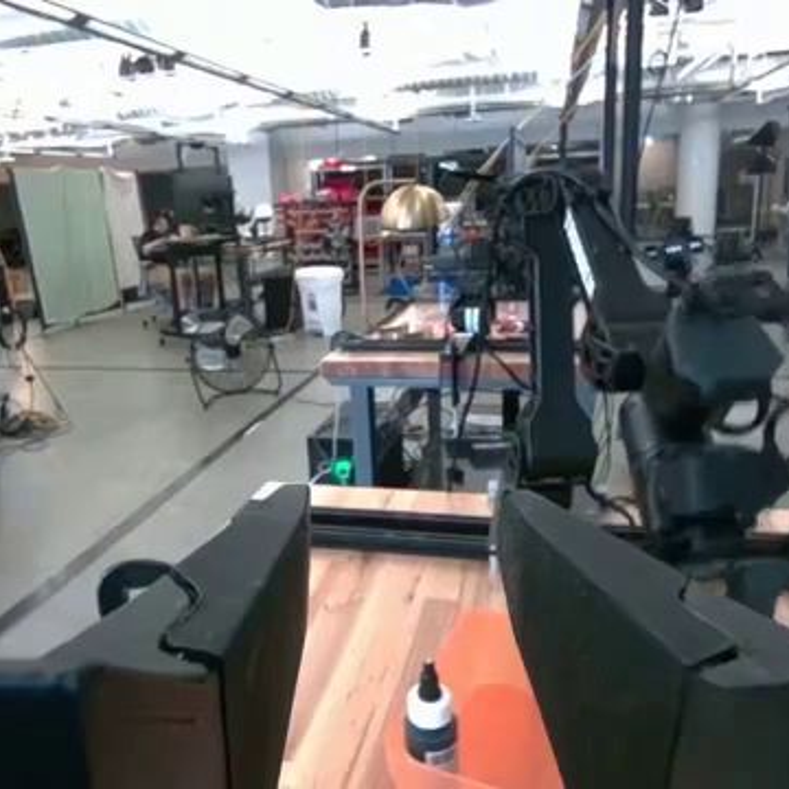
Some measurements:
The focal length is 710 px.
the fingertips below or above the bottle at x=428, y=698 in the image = Above
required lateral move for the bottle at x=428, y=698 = Right
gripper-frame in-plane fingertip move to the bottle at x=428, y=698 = Right 35 mm / down 265 mm
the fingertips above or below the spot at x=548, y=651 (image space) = Above
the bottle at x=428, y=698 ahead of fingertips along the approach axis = 250 mm
